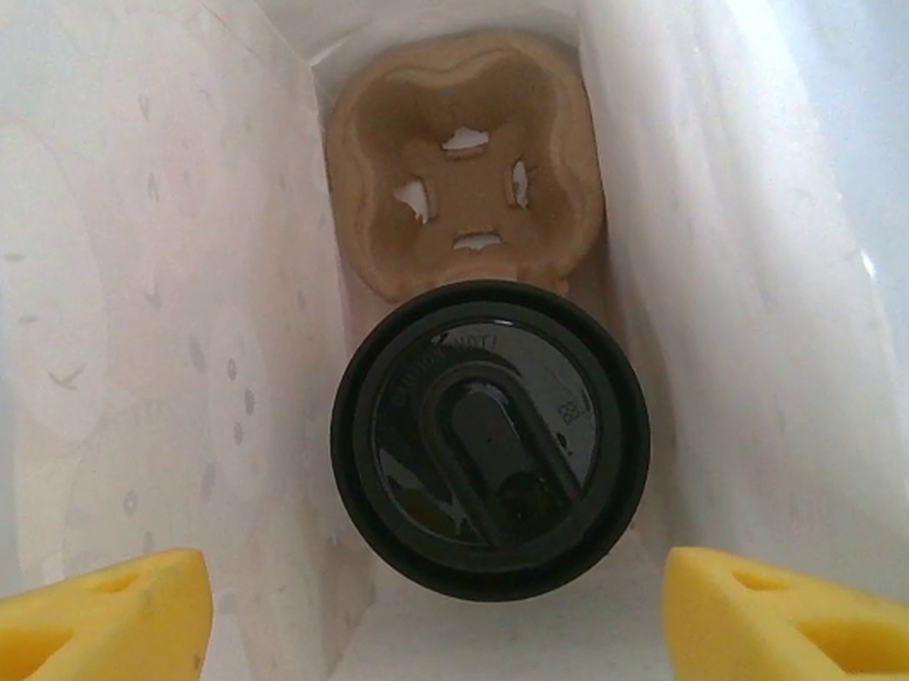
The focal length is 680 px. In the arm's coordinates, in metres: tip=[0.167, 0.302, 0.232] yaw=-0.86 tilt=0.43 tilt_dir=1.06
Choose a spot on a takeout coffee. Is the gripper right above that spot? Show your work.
Takeout coffee: at (490, 440)
Where the gripper would land: (485, 444)
Gap right in the image: about 0.002 m
Gap up in the image: about 0.001 m
Image right, in the arm's axes = (cos(yaw), sin(yaw)) = (cos(-0.86), sin(-0.86)) = (0.652, -0.758)
Image up, in the arm's axes = (-sin(yaw), cos(yaw)) = (0.758, 0.652)
Move = gap right * image right + gap up * image up = 0.002 * (0.652, -0.758) + 0.001 * (0.758, 0.652) = (0.002, -0.001) m
Target = tip + move = (0.167, 0.302) + (0.002, -0.001) = (0.169, 0.301) m
Distance to move = sqrt(0.002^2 + (-0.001)^2) = 0.002 m
Lined up (within 0.02 m)? 0.002 < 0.02, so yes
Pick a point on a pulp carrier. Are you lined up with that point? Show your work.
Pulp carrier: at (466, 194)
Where the gripper would land: (485, 444)
Gap right in the image: about -0.015 m
Gap up in the image: about 0.083 m
Image right, in the arm's axes = (cos(yaw), sin(yaw)) = (cos(-0.86), sin(-0.86)) = (0.652, -0.758)
Image up, in the arm's axes = (-sin(yaw), cos(yaw)) = (0.758, 0.652)
Move = gap right * image right + gap up * image up = -0.015 * (0.652, -0.758) + 0.083 * (0.758, 0.652) = (0.053, 0.065) m
Target = tip + move = (0.167, 0.302) + (0.053, 0.065) = (0.220, 0.367) m
Distance to move = sqrt(0.053^2 + 0.065^2) = 0.084 m
Lined up (within 0.02 m)? 0.084 >= 0.02, so no
